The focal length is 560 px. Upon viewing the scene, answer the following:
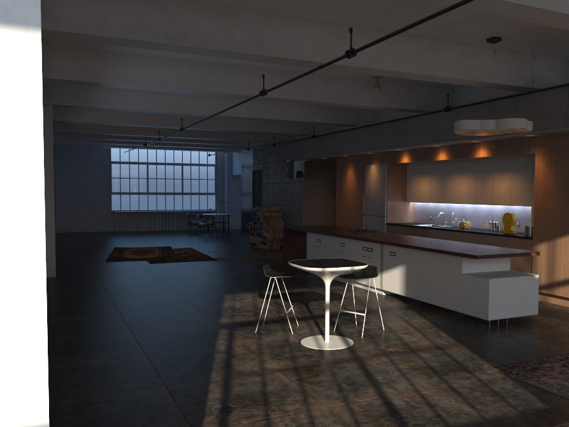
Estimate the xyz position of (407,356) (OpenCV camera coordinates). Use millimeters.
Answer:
(1334, 1551, 6017)

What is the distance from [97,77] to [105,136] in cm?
1050

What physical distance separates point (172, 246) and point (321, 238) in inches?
300

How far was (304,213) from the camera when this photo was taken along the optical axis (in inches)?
648

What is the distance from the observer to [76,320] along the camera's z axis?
7.88 m

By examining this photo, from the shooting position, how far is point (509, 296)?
24.1 ft

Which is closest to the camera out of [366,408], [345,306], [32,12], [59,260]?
[32,12]

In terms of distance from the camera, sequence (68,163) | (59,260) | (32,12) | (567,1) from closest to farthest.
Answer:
(32,12)
(567,1)
(59,260)
(68,163)

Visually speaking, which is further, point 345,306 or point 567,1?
point 345,306

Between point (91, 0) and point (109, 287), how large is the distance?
571 centimetres

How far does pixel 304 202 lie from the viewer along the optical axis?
16.5m

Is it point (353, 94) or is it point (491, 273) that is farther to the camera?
point (353, 94)

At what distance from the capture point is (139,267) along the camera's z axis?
1313cm

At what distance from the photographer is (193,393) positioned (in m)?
4.99

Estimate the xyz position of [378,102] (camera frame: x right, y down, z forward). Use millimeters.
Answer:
(1855, -2190, 11128)

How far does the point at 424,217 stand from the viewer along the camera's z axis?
13.1 metres

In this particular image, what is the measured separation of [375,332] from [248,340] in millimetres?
1615

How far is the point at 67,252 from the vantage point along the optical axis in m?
16.5

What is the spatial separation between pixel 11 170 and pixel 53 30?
238 inches

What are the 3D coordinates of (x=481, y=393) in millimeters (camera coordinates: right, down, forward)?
(1747, 1598, 4878)

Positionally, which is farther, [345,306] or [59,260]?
[59,260]

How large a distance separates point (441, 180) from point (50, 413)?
954cm

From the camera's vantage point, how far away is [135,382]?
5315 millimetres
